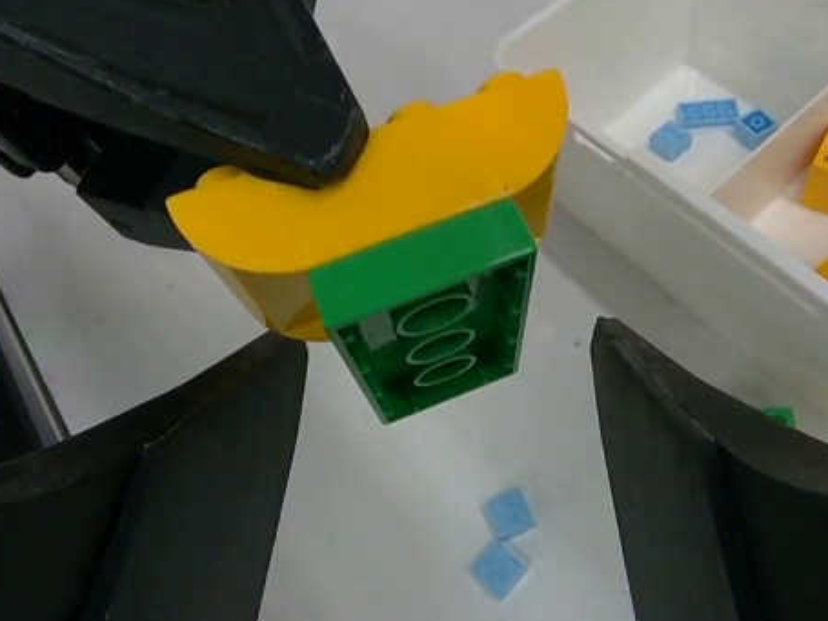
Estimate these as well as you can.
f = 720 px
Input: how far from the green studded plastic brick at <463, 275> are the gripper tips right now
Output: 2.0 inches
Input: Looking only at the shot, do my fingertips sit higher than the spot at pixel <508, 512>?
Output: Yes
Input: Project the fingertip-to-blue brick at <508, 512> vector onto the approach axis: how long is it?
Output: 1.0 inches
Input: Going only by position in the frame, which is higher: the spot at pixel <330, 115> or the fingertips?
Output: The spot at pixel <330, 115>
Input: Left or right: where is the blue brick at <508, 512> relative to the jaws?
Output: Right
